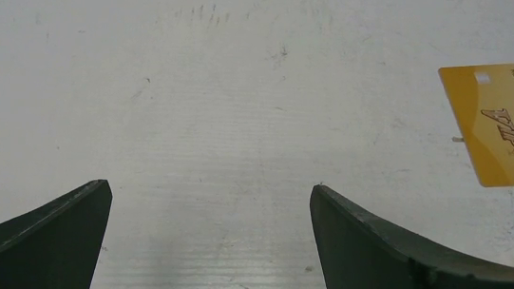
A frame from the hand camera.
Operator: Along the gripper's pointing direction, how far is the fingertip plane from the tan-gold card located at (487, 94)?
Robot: 97 mm
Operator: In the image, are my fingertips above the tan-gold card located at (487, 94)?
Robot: no
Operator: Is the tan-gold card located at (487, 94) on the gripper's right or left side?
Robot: right
